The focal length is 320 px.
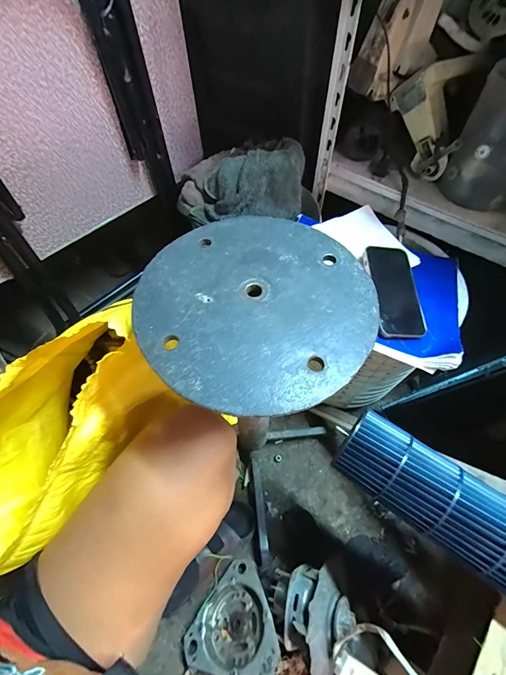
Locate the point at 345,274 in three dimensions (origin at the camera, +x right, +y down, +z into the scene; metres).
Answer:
(0.087, -0.060, 0.303)

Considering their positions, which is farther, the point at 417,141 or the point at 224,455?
the point at 417,141

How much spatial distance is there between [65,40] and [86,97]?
0.072 meters

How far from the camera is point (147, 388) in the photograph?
0.428 m

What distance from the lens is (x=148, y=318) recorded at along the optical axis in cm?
27.7

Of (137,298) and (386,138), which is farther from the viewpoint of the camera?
(386,138)

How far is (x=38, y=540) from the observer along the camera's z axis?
388 millimetres

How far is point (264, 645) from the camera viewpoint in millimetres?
525

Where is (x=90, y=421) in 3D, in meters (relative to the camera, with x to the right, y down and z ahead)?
(-0.190, 0.099, 0.373)

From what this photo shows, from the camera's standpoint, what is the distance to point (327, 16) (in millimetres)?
460

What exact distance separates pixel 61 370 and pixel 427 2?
0.821 m

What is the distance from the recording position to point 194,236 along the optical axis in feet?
1.077

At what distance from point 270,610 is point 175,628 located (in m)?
0.188

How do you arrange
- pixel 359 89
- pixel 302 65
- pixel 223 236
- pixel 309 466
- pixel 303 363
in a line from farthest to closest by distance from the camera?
pixel 309 466 → pixel 359 89 → pixel 302 65 → pixel 223 236 → pixel 303 363

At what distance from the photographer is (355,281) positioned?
0.299 m

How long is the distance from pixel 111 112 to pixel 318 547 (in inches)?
36.50

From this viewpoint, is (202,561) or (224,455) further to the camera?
(202,561)

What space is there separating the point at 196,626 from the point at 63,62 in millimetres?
965

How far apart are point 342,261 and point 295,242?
0.051 metres

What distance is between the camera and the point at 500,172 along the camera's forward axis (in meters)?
0.514

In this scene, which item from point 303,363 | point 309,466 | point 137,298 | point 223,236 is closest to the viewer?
point 303,363

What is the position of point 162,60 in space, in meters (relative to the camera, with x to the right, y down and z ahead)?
(-0.167, -0.512, 0.591)

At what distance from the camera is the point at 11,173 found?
20.33 inches
